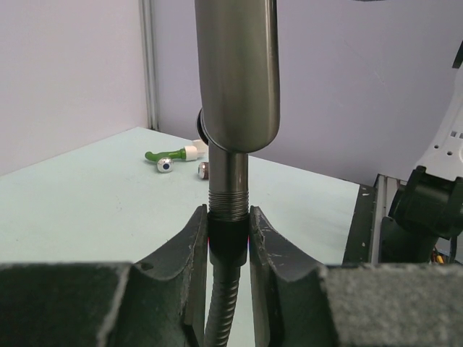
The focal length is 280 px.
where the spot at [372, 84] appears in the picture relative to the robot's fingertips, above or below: above
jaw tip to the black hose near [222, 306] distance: 1.9 inches
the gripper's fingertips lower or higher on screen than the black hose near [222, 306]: higher
